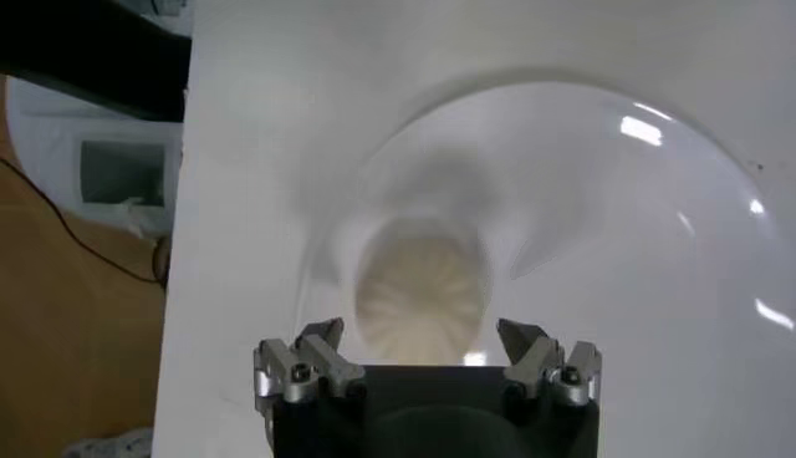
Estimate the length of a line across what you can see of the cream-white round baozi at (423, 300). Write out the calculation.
Real size ≈ 8.5 cm
Edges: (356, 300), (484, 300)
Size in pixels = 484 - 356 = 128 px
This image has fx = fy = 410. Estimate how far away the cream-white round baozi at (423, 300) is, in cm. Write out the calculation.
Distance from the camera = focal length × real size / size in pixels = 410 × 8.5 / 128 = 27.2 cm
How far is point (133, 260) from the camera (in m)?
0.986
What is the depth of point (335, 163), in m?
0.282
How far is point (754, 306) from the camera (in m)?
0.268
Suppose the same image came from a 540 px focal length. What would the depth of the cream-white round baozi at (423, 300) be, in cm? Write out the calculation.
Distance from the camera = focal length × real size / size in pixels = 540 × 8.5 / 128 = 35.9 cm
